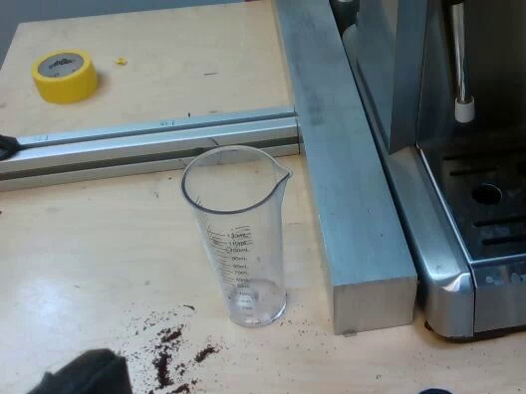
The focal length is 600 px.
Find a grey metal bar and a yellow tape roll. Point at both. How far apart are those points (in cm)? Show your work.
Grey metal bar: pixel (344, 169), depth ≈ 41.8 cm
Yellow tape roll: pixel (65, 77), depth ≈ 54.8 cm
Offset across the image ≈ 26.7 cm
Depth offset = 54.8 − 41.8 = 13.0 cm
Total distance = √(offset across the image² + depth offset²) = √(26.7² + 13.0²) = 29.7 cm
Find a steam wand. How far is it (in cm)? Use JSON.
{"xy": [460, 60], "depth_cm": 37.4}
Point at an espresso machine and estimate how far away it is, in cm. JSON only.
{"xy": [518, 189], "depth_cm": 39.3}
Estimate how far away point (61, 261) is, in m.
0.43
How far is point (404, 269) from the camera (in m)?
0.36
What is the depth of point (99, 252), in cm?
44.0
